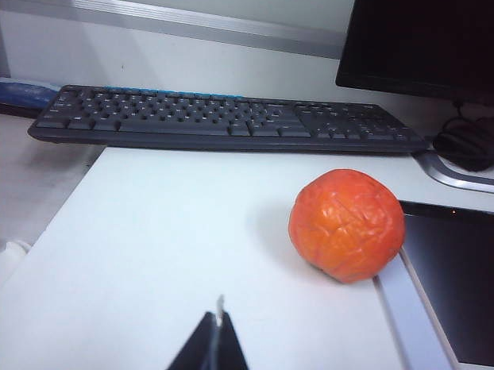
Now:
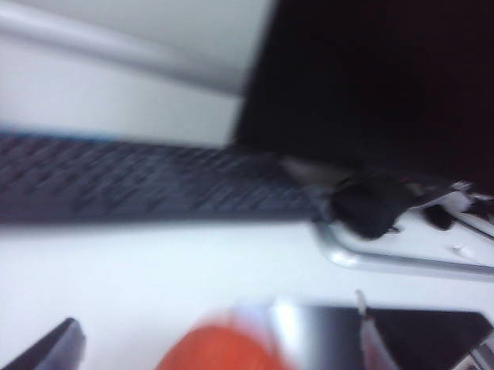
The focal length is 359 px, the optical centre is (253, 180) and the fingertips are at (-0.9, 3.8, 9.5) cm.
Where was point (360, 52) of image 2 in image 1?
out of view
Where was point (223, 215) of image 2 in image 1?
[337, 142]
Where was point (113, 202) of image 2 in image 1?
[253, 128]
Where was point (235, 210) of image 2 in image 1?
[348, 138]
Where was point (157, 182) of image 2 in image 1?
[283, 119]
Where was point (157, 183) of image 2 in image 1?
[283, 120]
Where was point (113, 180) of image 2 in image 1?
[250, 117]
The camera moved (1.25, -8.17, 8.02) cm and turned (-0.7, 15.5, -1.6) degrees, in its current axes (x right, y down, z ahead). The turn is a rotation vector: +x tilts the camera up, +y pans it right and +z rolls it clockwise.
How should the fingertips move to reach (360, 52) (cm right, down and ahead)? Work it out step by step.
In image 1: out of view, so can't triangulate
Depth by eye ≈ 30.0 cm
Right of the camera = (x - centre x) × depth / focal length = (360 - 253) × 30.0 / 359 = 8.9 cm
Down from the camera = (y - centre y) × depth / focal length = (52 - 180) × 30.0 / 359 = -10.7 cm
From the fingertips = (right, down, depth) - fingertips = (8.9, -10.7, 30.0) - (-0.9, 3.8, 9.5) = (9.8, -14.5, 20.5) cm
If I closed now, would that point be between the fingertips? no
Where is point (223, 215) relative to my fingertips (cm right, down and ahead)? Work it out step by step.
In image 1: (337, 142)
Lens distortion: small
With the camera's turn undone = (337, 142) rotated by (0.7, -15.5, 1.6) degrees = (240, 140)
Disparity in y = 140 - 215 = -75 px
Pixels from centre = 140 - 180 = -40 px
Depth = (focal length × move down - pixels from centre × move ahead) / disparity = (359 × (-8.17) - (-40) × 8.02) / (-75) = (-2933.03 - (-320.8)) / (-75) = -2612.23 / (-75) = 34.8 cm
Right of the camera = (x - centre x) × depth / focal length = (223 - 253) × 34.8 / 359 = -2.9 cm
Down from the camera = (y - centre y) × depth / focal length = (215 - 180) × 34.8 / 359 = 3.4 cm
From the fingertips = (right, down, depth) - fingertips = (-2.9, 3.4, 34.8) - (-0.9, 3.8, 9.5) = (-2.0, -0.4, 25.3) cm
If I closed now, would that point be between the fingertips? no
